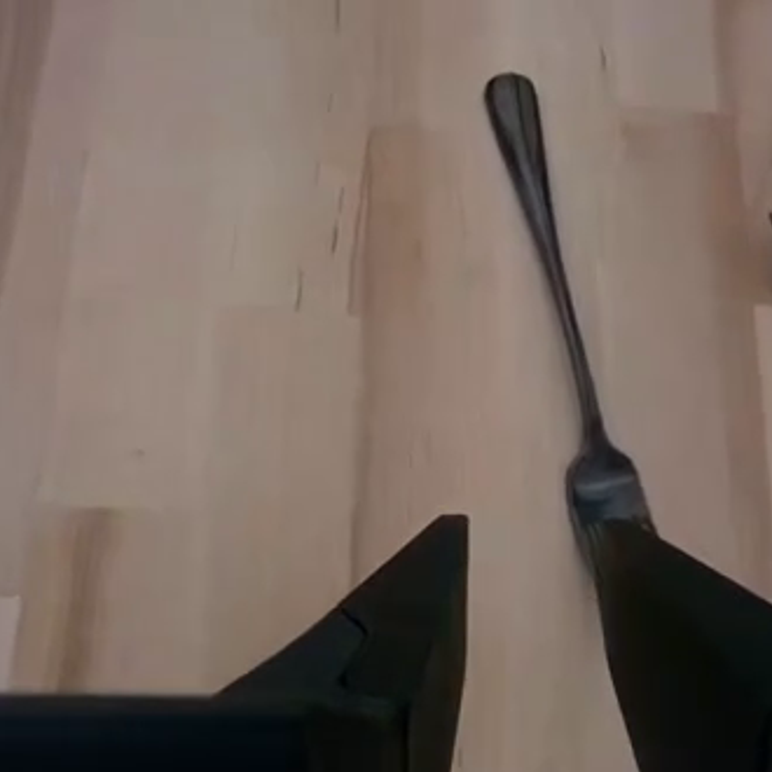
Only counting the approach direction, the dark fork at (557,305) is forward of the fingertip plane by 16.3 cm.
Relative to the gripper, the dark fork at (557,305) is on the right.
